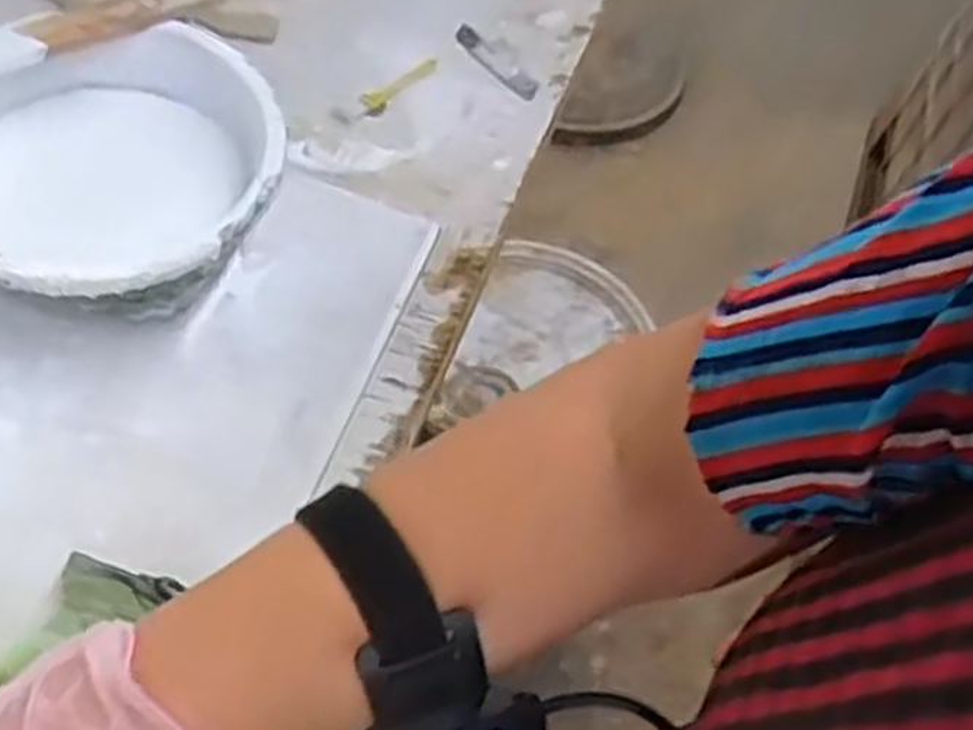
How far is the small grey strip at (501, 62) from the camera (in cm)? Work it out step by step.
Endpoints: (459, 25), (535, 96)
True size ≈ 8.0 cm
Apparent size = sqrt((535 - 459)^2 + (96 - 25)^2) = 104 px
Focal length ≈ 1050 px
Distance from the camera = focal length * true size / apparent size = 1050 * 8.0 / 104 = 80.8 cm
